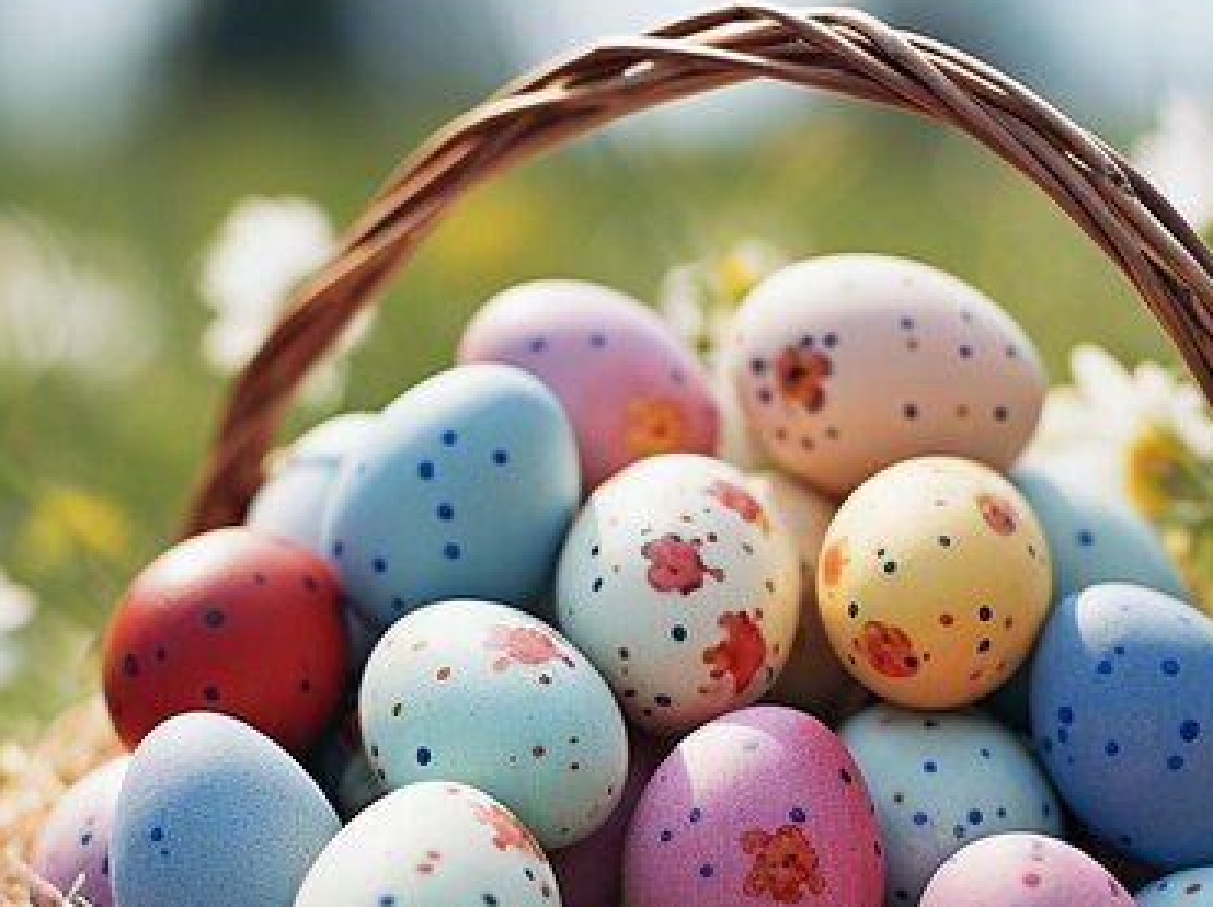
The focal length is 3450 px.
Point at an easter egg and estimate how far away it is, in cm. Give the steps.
Location: (879, 369)
Edges: (728, 349), (1043, 389)
Size in pixels = √((1043 − 728)² + (389 − 349)²) = 318 px
Real size ≈ 6.1 cm
Distance from the camera = focal length × real size ÷ size in pixels = 3450 × 6.1 ÷ 318 = 66.2 cm
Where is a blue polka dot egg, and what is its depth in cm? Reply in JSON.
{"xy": [1162, 731], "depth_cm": 61.6}
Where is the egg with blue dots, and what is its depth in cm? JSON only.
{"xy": [215, 859], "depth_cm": 58.9}
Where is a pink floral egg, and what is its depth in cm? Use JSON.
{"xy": [754, 865], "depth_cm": 59.2}
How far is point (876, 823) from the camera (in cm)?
61.0
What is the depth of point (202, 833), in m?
0.589
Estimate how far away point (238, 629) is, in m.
0.635
